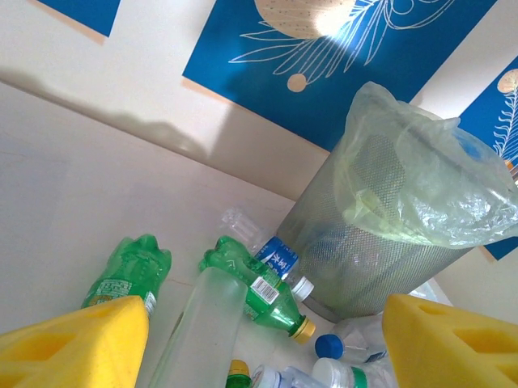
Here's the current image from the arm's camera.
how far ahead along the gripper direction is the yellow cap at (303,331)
0.196 meters

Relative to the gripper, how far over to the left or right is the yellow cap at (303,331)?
right 0.049 meters

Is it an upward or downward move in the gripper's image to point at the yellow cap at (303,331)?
down

